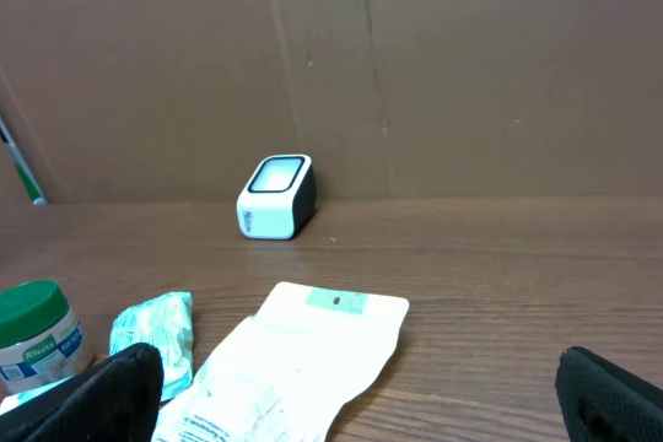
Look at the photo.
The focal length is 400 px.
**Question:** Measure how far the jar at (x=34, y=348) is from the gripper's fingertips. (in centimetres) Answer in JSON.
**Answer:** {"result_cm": 37}

